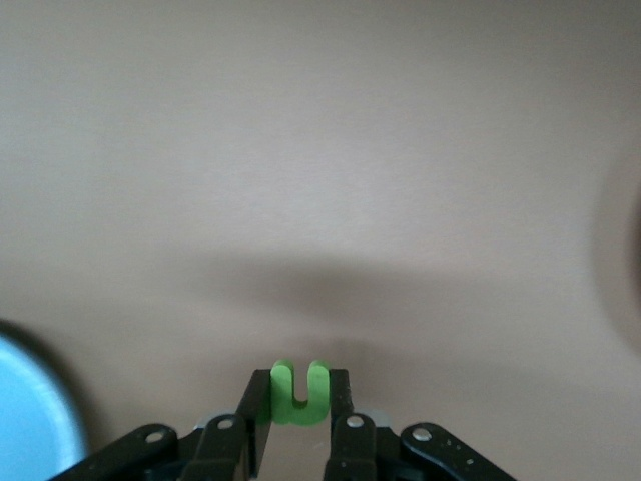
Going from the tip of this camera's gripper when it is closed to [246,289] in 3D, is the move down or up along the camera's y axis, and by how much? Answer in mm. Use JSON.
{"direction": "up", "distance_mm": 33}

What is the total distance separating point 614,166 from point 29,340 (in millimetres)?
403

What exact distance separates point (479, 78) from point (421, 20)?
53 mm

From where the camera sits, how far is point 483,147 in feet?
0.826

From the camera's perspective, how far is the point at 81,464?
0.320ft

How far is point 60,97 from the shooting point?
9.80 inches

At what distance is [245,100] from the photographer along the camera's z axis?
25.0 cm

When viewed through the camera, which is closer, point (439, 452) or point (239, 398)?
point (439, 452)

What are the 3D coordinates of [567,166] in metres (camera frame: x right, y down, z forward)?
(0.160, -0.051, 0.253)

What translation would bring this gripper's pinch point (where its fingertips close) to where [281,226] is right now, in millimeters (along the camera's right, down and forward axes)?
(-17, -74, 89)

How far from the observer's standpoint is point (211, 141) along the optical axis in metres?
0.251

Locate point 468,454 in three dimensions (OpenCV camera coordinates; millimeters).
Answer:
(38, 54, 100)

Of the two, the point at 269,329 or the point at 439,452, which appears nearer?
the point at 439,452

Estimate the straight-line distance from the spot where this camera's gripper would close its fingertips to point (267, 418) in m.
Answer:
0.020

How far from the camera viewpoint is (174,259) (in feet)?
0.833

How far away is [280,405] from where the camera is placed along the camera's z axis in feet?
0.472

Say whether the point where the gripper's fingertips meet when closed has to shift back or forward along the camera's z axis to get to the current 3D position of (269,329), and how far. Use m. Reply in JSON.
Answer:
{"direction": "forward", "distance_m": 0.092}

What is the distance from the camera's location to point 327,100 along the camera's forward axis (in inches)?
9.84

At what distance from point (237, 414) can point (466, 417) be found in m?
0.195

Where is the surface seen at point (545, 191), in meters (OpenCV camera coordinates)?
(0.146, -0.035, 0.253)

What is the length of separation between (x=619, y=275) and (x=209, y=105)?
0.292 m

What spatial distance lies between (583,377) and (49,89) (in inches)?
15.76

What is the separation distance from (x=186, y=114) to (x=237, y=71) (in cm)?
4.3

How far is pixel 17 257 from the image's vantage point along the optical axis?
0.253 metres
